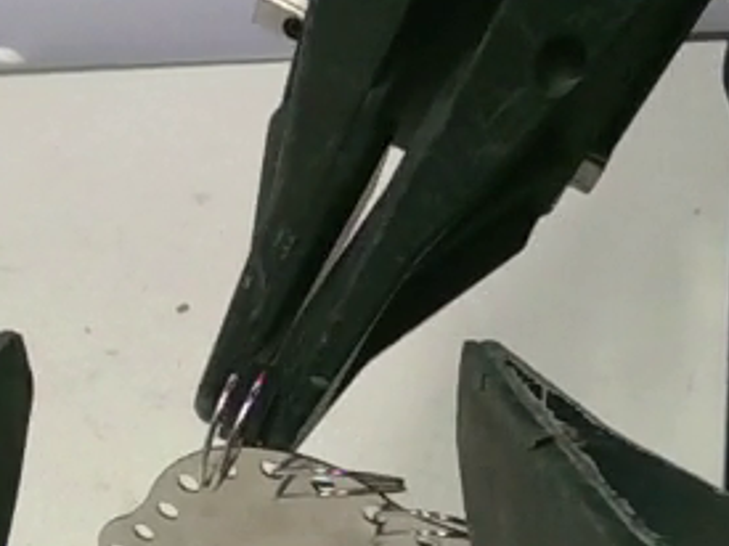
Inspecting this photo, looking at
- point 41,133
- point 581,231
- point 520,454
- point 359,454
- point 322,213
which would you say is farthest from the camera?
point 41,133

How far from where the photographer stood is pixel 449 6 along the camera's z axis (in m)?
0.190

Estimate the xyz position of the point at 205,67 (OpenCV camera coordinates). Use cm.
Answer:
(-12.6, -16.1, 88.8)

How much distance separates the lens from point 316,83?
185mm

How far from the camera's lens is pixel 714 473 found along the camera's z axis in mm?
491

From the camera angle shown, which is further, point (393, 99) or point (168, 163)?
point (168, 163)

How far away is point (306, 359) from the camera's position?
0.190 meters

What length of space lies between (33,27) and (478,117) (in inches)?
35.51

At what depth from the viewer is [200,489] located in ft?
0.664

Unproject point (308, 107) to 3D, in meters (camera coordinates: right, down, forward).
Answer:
(-0.009, -0.027, 0.186)

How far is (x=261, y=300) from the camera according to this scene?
0.191 meters

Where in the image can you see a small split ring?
(229,422)

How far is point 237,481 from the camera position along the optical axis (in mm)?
200

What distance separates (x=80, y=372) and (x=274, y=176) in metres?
0.445

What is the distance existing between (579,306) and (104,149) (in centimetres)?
38.3

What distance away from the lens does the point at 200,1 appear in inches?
37.04

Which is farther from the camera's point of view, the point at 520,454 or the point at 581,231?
the point at 581,231

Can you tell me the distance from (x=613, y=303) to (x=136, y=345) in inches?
9.94
